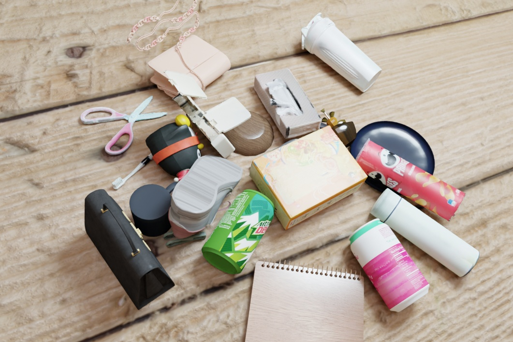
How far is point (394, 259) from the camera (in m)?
0.810
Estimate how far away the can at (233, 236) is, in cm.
82.7
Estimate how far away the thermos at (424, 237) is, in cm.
92.2
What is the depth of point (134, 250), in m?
0.682
